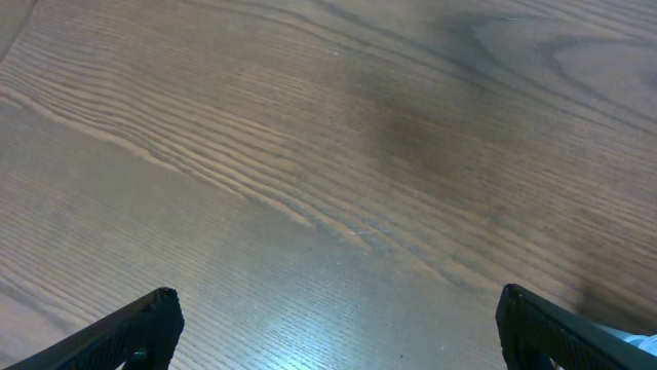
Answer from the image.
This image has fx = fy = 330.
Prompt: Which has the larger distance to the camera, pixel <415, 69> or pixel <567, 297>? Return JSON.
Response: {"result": "pixel <415, 69>"}

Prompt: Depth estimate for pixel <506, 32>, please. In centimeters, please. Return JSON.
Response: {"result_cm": 34.3}

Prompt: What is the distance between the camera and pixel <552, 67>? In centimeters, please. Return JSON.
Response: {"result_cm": 33.1}

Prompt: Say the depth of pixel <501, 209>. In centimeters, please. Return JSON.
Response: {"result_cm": 31.2}

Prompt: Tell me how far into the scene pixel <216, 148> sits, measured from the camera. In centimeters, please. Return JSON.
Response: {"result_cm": 36.0}

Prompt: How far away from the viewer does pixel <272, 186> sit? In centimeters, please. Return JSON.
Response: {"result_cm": 34.4}

